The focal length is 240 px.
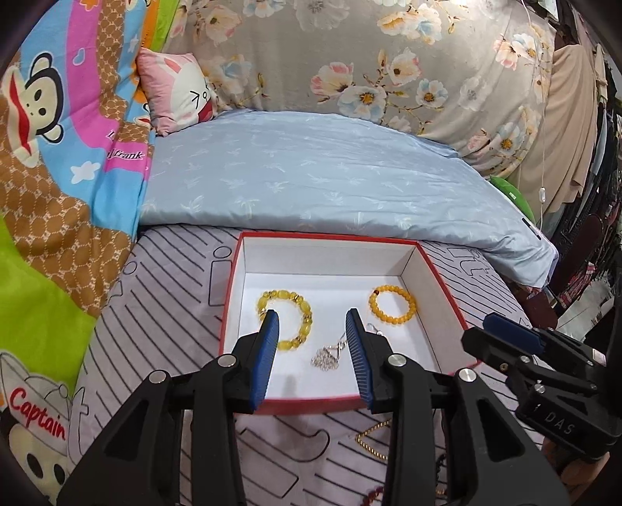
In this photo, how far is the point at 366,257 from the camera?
30.5 cm

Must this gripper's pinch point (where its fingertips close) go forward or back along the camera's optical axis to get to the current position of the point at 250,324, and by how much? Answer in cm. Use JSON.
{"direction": "forward", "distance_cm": 11.3}

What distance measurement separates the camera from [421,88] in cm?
82.6

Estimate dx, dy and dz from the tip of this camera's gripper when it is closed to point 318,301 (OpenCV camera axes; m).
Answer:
(0.008, 0.023, 0.152)

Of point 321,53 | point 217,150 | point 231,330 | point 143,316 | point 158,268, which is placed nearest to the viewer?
point 231,330

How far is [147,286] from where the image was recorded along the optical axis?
25.0cm

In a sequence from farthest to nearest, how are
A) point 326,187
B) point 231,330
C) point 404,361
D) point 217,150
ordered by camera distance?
point 217,150, point 326,187, point 231,330, point 404,361

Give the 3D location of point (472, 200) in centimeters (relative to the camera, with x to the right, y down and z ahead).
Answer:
(49.4, -16.0, 59.9)

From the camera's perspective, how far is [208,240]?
33.2 cm

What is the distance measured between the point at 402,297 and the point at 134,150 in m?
0.588

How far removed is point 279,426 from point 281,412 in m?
0.021

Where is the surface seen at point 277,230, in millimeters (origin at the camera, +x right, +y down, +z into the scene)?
(-52, -35, 370)

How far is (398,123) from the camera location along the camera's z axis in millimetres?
994

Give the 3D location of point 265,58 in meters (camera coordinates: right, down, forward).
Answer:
(-0.188, -0.800, 0.735)

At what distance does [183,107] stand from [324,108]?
61.4cm

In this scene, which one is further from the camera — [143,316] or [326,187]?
[326,187]

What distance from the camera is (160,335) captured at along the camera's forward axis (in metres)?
0.208

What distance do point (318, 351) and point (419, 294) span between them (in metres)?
0.153

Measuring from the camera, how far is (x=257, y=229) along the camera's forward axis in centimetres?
36.7

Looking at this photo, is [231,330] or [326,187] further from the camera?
[326,187]

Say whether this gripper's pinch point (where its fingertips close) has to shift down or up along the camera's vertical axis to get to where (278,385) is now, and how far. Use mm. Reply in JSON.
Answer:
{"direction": "down", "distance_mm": 89}

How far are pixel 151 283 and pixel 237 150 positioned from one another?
408 millimetres

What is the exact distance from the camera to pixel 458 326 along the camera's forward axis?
8.16 inches

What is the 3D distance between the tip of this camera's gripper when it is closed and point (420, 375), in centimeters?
7.5

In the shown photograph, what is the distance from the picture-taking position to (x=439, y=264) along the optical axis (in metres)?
0.370

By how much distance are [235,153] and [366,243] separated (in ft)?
1.332

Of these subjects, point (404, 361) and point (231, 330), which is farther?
point (231, 330)
